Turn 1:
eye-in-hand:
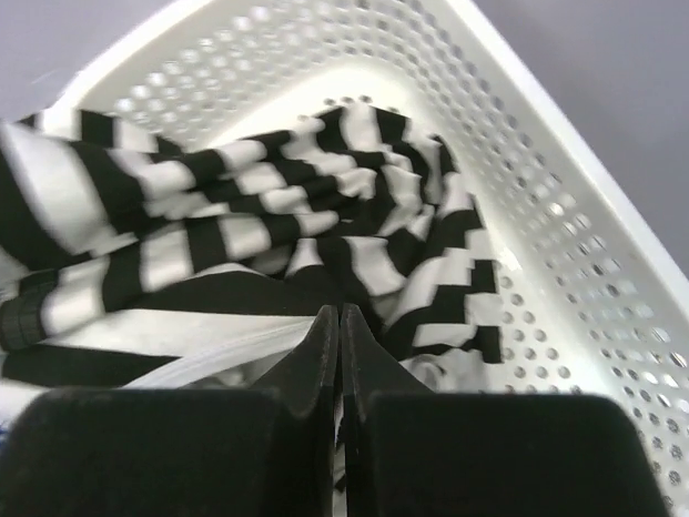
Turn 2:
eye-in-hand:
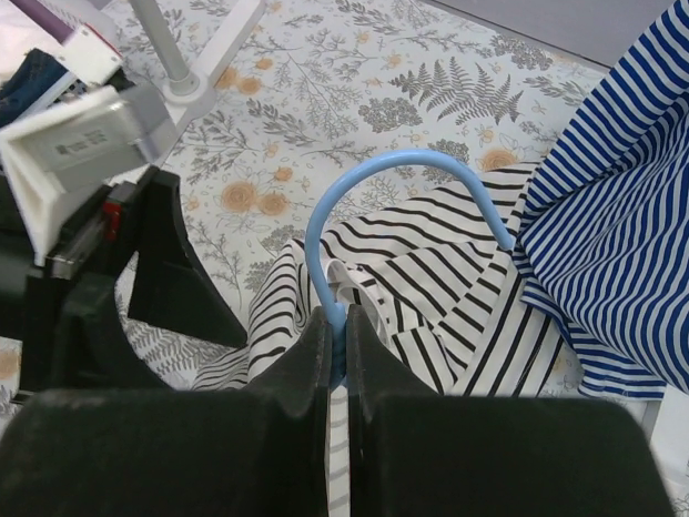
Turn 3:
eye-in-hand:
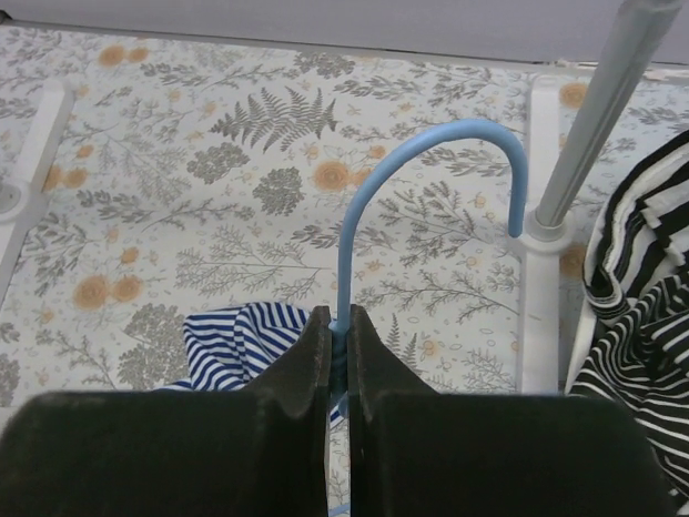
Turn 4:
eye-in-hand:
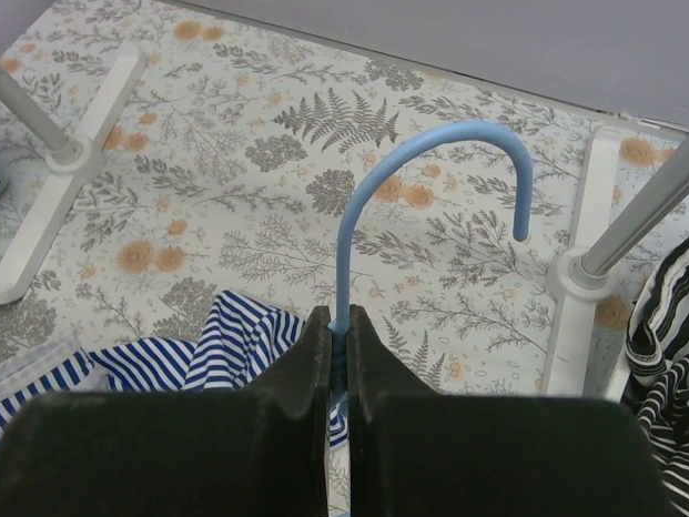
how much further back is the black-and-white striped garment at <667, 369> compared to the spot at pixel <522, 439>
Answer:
0.27 m.
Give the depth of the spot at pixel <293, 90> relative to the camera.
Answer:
0.56 m.
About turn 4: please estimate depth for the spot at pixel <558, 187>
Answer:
0.48 m.
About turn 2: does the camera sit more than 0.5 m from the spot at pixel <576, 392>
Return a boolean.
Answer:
False
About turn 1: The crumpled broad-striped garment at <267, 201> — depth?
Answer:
0.22 m.
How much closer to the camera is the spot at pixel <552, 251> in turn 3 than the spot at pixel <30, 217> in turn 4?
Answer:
0.09 m.
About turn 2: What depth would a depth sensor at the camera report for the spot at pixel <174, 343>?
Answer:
0.42 m.
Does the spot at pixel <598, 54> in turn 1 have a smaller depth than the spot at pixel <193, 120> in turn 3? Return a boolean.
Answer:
True
